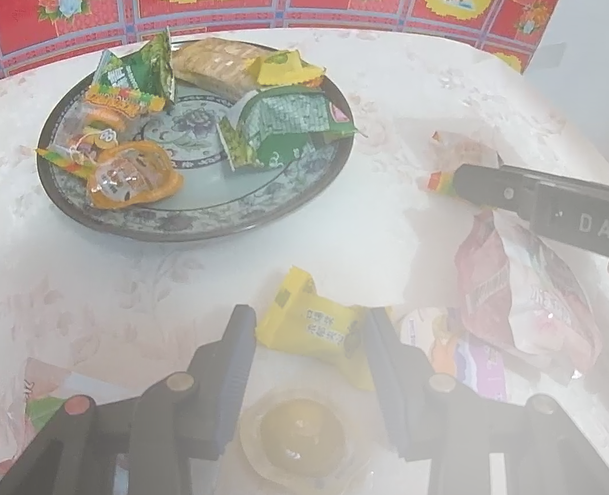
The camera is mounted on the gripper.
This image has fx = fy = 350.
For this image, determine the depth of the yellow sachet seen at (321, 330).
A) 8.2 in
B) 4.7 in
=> B) 4.7 in
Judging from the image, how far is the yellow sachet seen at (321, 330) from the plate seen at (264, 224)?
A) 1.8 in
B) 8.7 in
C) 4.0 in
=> A) 1.8 in
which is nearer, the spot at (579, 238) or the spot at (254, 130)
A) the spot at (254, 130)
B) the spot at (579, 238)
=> B) the spot at (579, 238)
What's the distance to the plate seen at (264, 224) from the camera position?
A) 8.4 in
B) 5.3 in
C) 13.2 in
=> B) 5.3 in
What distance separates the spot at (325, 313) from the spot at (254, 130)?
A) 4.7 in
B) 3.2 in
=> B) 3.2 in
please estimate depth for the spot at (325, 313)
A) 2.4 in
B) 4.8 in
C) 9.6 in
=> B) 4.8 in
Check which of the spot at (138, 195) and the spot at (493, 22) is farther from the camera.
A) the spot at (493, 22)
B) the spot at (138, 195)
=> A) the spot at (493, 22)
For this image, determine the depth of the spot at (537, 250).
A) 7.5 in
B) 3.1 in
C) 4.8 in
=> C) 4.8 in
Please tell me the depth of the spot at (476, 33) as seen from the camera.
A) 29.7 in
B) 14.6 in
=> B) 14.6 in
